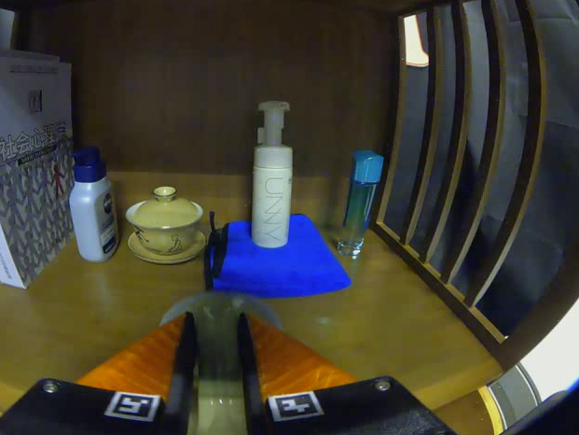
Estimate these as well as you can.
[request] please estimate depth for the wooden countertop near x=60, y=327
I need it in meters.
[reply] Depth: 0.183 meters.
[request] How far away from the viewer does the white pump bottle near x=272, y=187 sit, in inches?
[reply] Its depth is about 12.7 inches.
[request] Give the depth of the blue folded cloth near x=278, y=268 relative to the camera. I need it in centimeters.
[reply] Estimated at 29.9 centimeters.
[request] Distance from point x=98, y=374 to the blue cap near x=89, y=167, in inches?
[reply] Around 9.5 inches.
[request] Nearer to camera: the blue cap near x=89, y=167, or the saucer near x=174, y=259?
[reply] I'd say the blue cap.
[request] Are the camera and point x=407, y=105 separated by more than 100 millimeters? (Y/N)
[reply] Y
